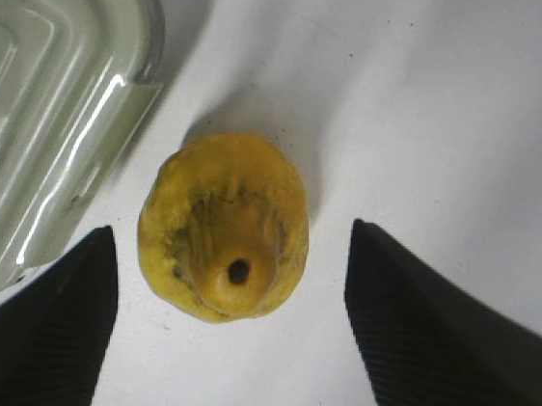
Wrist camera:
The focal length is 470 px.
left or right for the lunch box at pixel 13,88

left

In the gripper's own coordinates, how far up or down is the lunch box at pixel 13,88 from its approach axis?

up 3.0 cm

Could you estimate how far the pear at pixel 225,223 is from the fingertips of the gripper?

1.8 cm

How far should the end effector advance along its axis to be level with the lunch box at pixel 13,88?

5.0 cm

